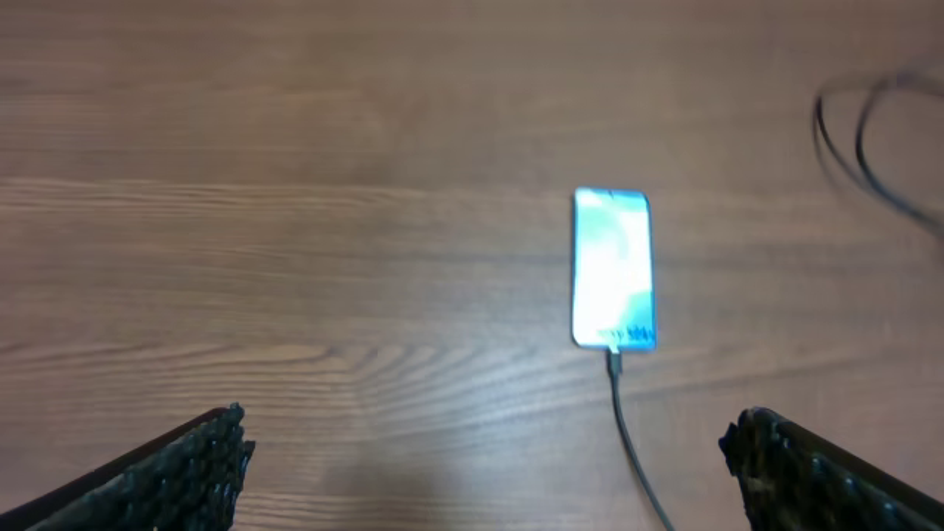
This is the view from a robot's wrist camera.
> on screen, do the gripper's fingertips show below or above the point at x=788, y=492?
The gripper's fingertips appear above the point at x=788, y=492 in the camera image.
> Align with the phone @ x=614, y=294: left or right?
Right, I think.
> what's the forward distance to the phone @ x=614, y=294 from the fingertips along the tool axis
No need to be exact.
Roughly 13 in.
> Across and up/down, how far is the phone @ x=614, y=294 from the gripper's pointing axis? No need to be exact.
Go 5 in to the right and 6 in down.
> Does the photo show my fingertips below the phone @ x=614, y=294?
Yes.
